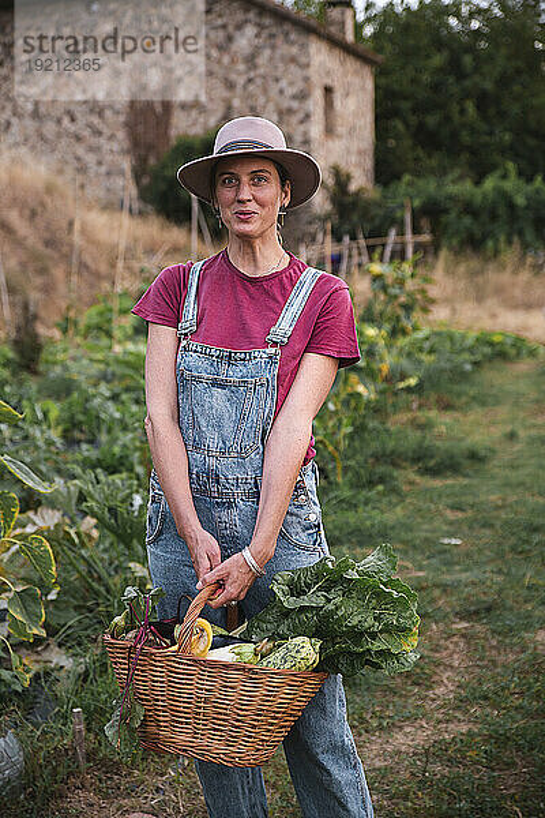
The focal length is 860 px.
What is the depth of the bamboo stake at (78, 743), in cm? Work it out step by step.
Opposite edges: (76, 707), (82, 771)
Actual size ≈ 19.9 cm
Size in pixels = √((82 − 76)² + (771 − 707)²) = 64 px
Distance = focal length × actual size / size in pixels = 860 × 19.9 / 64 = 267.4 cm
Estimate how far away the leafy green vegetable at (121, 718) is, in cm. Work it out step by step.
Opposite edges: (140, 704), (106, 738)
Actual size ≈ 10.5 cm
Size in pixels = √((140 − 106)² + (738 − 704)²) = 48 px
Distance = focal length × actual size / size in pixels = 860 × 10.5 / 48 = 188.1 cm
